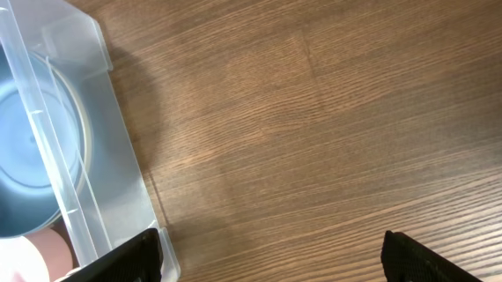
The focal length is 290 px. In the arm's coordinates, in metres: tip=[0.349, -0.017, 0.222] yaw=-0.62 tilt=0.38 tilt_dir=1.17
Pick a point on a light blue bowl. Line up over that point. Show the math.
Light blue bowl: pixel (30, 211)
Where the gripper would land: (297, 157)
Offset right in the picture ≈ -0.302 m
Offset up in the picture ≈ -0.063 m
Picture right, in the arm's axes = (cos(yaw), sin(yaw)) = (cos(-0.62), sin(-0.62)) = (0.814, -0.581)
Picture up, in the arm's axes = (-sin(yaw), cos(yaw)) = (0.581, 0.814)
Move = offset right × picture right + offset up × picture up = -0.302 × (0.814, -0.581) + (-0.063) × (0.581, 0.814) = (-0.282, 0.124) m
Target = tip + move = (0.349, -0.017) + (-0.282, 0.124) = (0.067, 0.107) m
Length of the move = √((-0.282)² + 0.124²) = 0.308 m
Lined up before moving (within 0.02 m)? 0.308 ≥ 0.02, so no
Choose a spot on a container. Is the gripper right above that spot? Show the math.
Container: pixel (51, 39)
Where the gripper would land: (297, 157)
Offset right in the picture ≈ -0.226 m
Offset up in the picture ≈ 0.115 m
Picture right, in the arm's axes = (cos(yaw), sin(yaw)) = (cos(-0.62), sin(-0.62)) = (0.814, -0.581)
Picture up, in the arm's axes = (-sin(yaw), cos(yaw)) = (0.581, 0.814)
Move = offset right × picture right + offset up × picture up = -0.226 × (0.814, -0.581) + 0.115 × (0.581, 0.814) = (-0.117, 0.225) m
Target = tip + move = (0.349, -0.017) + (-0.117, 0.225) = (0.232, 0.208) m
Length of the move = √((-0.117)² + 0.225²) = 0.254 m
Lined up (within 0.02 m)? 0.254 ≥ 0.02, so no
